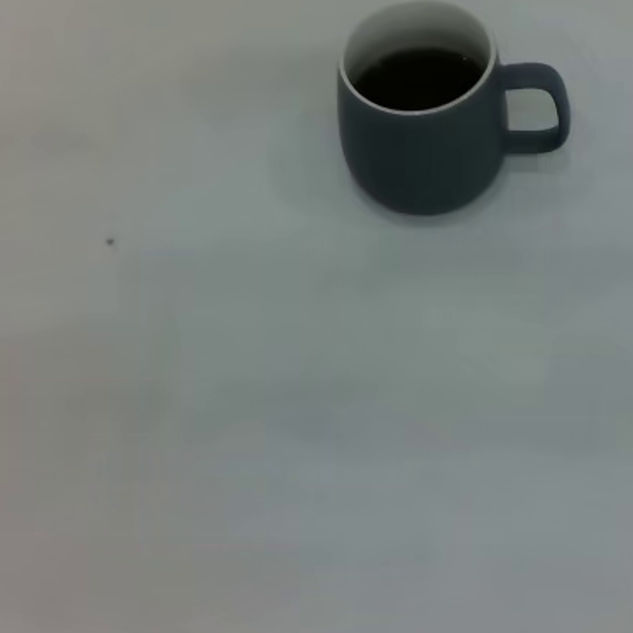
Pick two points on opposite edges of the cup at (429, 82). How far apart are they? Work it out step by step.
True size ≈ 11.1 cm
Opposite edges: (384, 9), (491, 182)
Size in the image = √((491 - 384)² + (182 - 9)²) = 203 px
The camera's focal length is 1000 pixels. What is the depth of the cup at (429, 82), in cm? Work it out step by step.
Depth = focal length × true size / size in the image = 1000 × 11.1 / 203 = 54.7 cm
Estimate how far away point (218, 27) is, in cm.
66.3
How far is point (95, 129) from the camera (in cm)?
62.4
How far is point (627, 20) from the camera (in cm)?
65.0
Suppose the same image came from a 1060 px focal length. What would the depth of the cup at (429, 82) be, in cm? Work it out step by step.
Depth = focal length × true size / size in the image = 1060 × 11.1 / 203 = 58.0 cm
